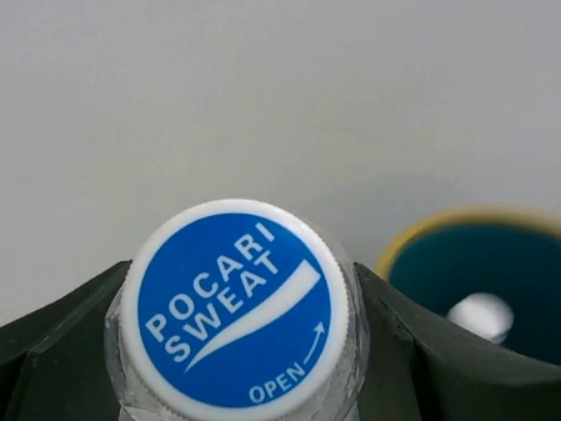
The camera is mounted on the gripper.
Compute the depth of the point at (44, 106) in camera coordinates. Answer: 313 millimetres
Find the distance between the point at (141, 41) and the camera. Answer: 310 millimetres
In this picture, how far from the camera is the point at (213, 165)? Answer: 393 millimetres
What distance separates the point at (248, 115) from the camera? Answer: 376 millimetres
I need to know which of the point at (266, 255) and the point at (229, 131) is farther from the camera. Answer: The point at (229, 131)
Give the depth of the point at (341, 35) relative to the camera. Answer: 363 millimetres
